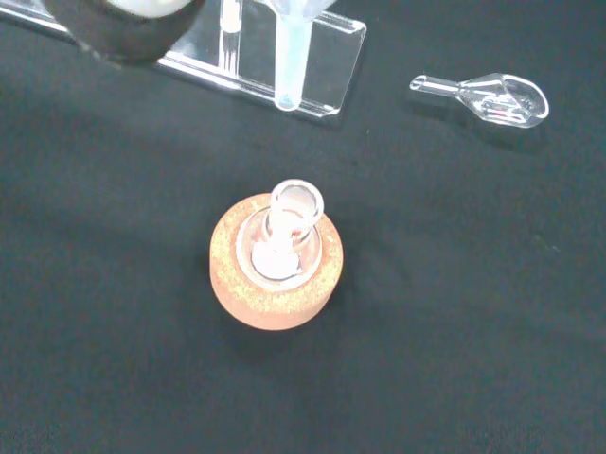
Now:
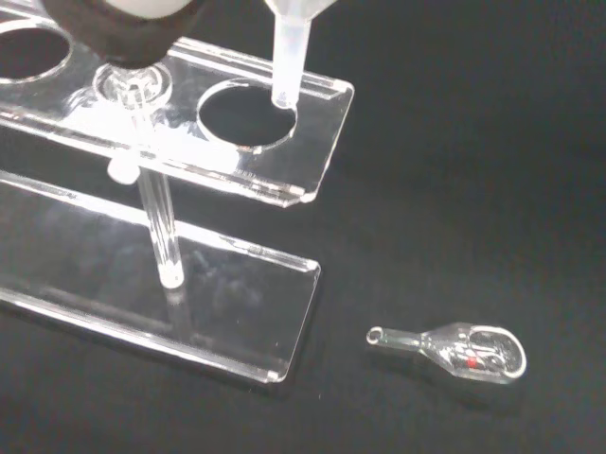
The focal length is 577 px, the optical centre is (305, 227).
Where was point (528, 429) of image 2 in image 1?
[547, 164]
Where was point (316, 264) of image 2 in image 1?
[362, 25]
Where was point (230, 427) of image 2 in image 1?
[292, 147]
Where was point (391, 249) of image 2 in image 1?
[429, 20]
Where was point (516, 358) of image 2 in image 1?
[539, 107]
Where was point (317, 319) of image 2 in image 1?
[364, 71]
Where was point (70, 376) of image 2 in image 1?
[144, 98]
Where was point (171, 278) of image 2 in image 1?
[230, 24]
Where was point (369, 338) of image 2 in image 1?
[412, 84]
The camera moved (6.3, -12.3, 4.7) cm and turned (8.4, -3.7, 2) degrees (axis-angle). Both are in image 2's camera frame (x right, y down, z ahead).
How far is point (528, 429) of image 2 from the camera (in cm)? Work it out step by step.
Match in image 1: (547, 164)
Lens distortion: small
Without the rotation = (547, 164) rotated by (-8.4, 3.7, -2) degrees = (589, 239)
Shift in y = 239 - 429 = -190 px
Pixels from centre = 239 - 227 = 12 px
Depth = (focal length × move down - pixels from centre × move ahead) / shift = (577 × (-12.3) - 12 × 4.7) / (-190) = (-7097.1 - 56.4) / (-190) = -7153.5 / (-190) = 37.6 cm
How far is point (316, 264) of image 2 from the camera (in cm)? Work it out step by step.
Match in image 1: (362, 25)
Lens distortion: small
Without the rotation = (362, 25) rotated by (-8.4, 3.7, -2) degrees = (392, 112)
Shift in y = 112 - 264 = -152 px
Pixels from centre = 112 - 227 = -115 px
Depth = (focal length × move down - pixels from centre × move ahead) / shift = (577 × (-12.3) - (-115) × 4.7) / (-152) = (-7097.1 - (-540.5)) / (-152) = -6556.6 / (-152) = 43.1 cm
